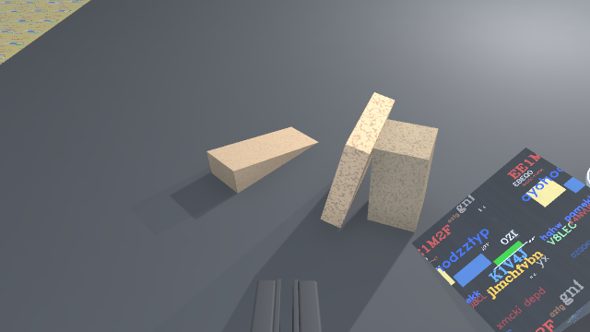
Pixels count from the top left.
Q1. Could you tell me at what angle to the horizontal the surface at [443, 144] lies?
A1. Approx. 0 degrees.

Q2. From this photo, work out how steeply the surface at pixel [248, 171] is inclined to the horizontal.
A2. Approx. 89 degrees.

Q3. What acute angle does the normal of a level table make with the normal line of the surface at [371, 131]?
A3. Approx. 13 degrees.

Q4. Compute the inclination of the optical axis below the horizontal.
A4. Approx. 40 degrees.

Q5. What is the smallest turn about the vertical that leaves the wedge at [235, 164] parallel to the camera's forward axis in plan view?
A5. Approx. 49 degrees.

